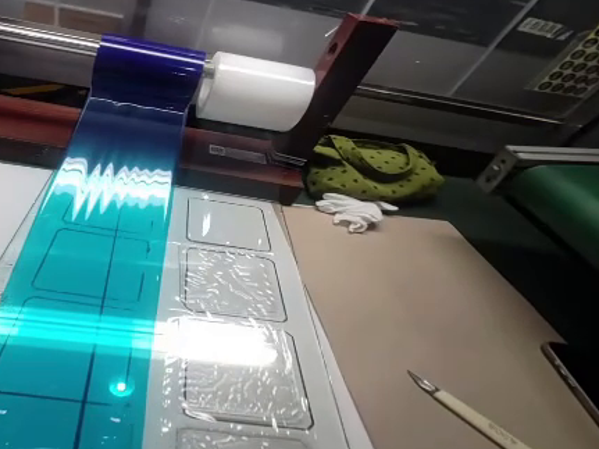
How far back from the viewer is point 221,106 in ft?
1.813

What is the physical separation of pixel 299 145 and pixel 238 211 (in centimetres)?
15.7

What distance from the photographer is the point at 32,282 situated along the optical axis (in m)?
0.395

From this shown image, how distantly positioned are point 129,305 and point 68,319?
0.216ft

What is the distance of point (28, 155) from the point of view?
0.519 meters

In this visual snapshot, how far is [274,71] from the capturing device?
0.554 meters

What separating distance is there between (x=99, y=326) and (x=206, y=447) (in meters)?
0.155

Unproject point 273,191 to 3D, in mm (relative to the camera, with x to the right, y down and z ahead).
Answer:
(-35, -60, 608)

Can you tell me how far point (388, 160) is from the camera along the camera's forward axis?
0.837 m

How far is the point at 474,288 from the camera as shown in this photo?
680 millimetres

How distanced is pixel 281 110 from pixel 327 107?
0.067 meters

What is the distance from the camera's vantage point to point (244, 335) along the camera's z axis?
459mm

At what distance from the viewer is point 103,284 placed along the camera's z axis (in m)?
0.433

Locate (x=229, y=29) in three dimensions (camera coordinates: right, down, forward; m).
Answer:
(-0.103, -0.411, 0.653)

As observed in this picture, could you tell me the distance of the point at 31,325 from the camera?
358mm

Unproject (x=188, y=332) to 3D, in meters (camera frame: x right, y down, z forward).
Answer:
(-0.109, 0.144, 0.433)
